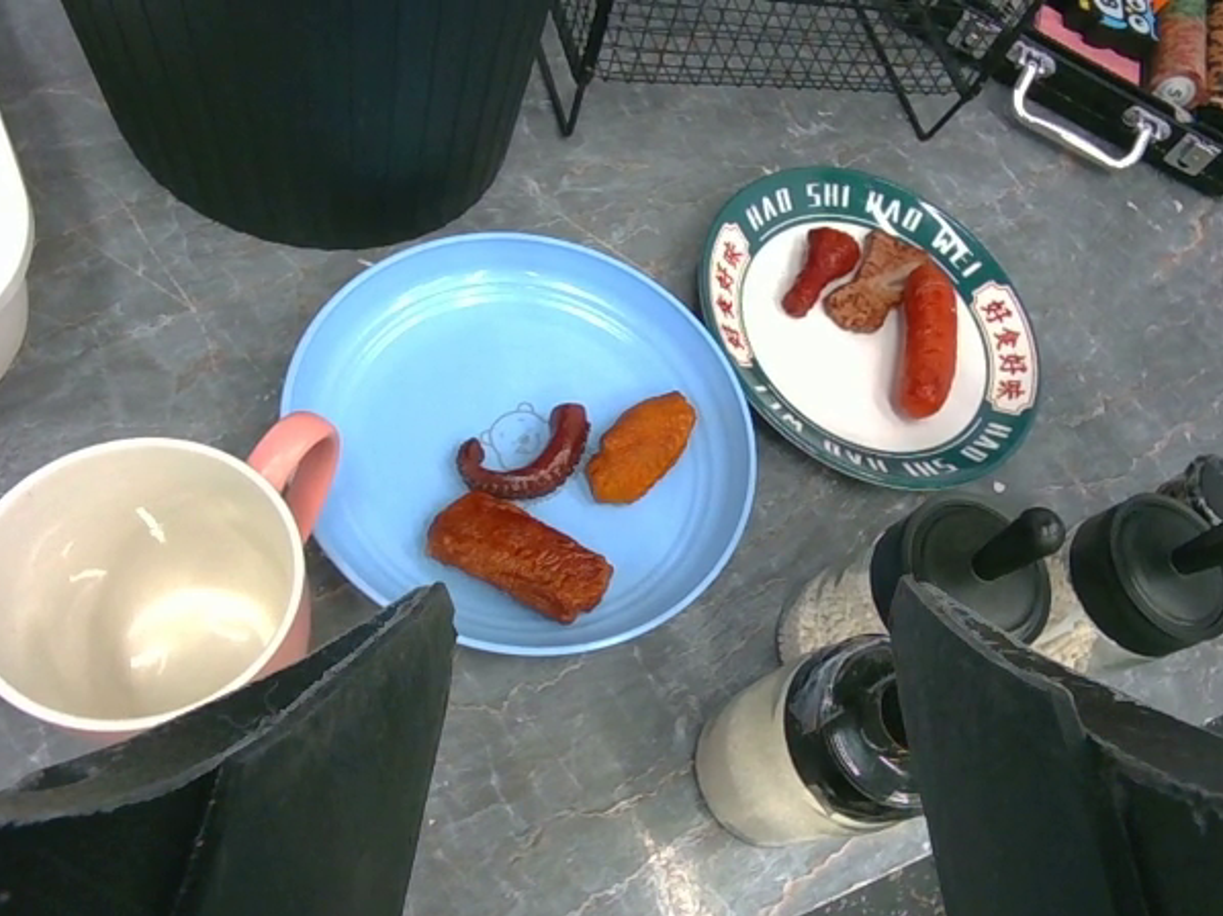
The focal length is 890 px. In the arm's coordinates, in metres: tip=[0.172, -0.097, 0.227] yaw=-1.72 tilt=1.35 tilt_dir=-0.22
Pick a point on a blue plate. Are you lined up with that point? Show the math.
Blue plate: at (479, 338)
Going straight down, the gripper lands at: (510, 786)
Offset right in the picture ≈ -0.032 m
Offset up in the picture ≈ 0.193 m
Picture right, in the arm's axes = (cos(yaw), sin(yaw)) = (cos(-1.72), sin(-1.72)) = (-0.149, -0.989)
Picture up, in the arm's axes = (-sin(yaw), cos(yaw)) = (0.989, -0.149)
Move = offset right · picture right + offset up · picture up = -0.032 · (-0.149, -0.989) + 0.193 · (0.989, -0.149) = (0.196, 0.003) m
Target = tip + move = (0.172, -0.097) + (0.196, 0.003) = (0.368, -0.094) m
Distance to move = √(0.196² + 0.003²) = 0.196 m
Lined up (within 0.02 m)? 0.196 ≥ 0.02, so no
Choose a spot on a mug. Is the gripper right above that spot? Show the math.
Mug: at (131, 583)
Going straight down, the gripper lands at: (510, 786)
Offset right in the picture ≈ -0.134 m
Offset up in the picture ≈ 0.053 m
Picture right, in the arm's axes = (cos(yaw), sin(yaw)) = (cos(-1.72), sin(-1.72)) = (-0.149, -0.989)
Picture up, in the arm's axes = (-sin(yaw), cos(yaw)) = (0.989, -0.149)
Move = offset right · picture right + offset up · picture up = -0.134 · (-0.149, -0.989) + 0.053 · (0.989, -0.149) = (0.072, 0.125) m
Target = tip + move = (0.172, -0.097) + (0.072, 0.125) = (0.244, 0.028) m
Distance to move = √(0.072² + 0.125²) = 0.144 m
Lined up (within 0.02 m)? 0.144 ≥ 0.02, so no
